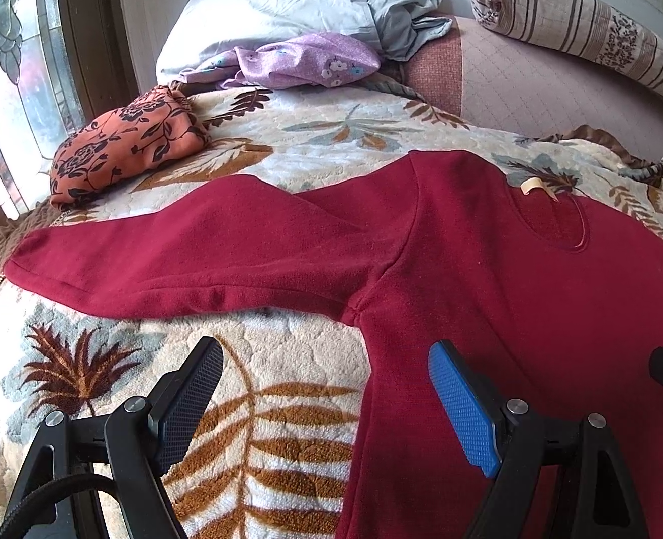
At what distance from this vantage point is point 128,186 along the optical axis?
314mm

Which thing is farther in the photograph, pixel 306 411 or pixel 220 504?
pixel 306 411

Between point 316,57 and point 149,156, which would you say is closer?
point 149,156

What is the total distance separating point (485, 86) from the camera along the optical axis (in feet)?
1.374

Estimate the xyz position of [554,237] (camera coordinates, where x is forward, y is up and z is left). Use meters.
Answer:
(0.228, 0.028, -0.202)

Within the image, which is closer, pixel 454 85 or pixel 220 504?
pixel 220 504

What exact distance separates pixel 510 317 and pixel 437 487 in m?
0.115

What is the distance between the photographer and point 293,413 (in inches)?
5.52

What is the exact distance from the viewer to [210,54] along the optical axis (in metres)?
0.471

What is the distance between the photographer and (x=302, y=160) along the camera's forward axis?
0.316 meters

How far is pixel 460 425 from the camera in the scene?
0.083 meters

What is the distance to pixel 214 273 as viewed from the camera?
171 mm

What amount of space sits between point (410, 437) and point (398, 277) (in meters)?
0.086

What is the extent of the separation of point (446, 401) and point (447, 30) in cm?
57.8

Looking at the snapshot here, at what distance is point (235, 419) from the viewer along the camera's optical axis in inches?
5.34

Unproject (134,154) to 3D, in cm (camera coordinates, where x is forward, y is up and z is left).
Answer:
(30.4, 14.0, 23.9)

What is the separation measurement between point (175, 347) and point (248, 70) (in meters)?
0.444

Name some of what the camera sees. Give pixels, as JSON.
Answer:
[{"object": "window", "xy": [12, 62]}]
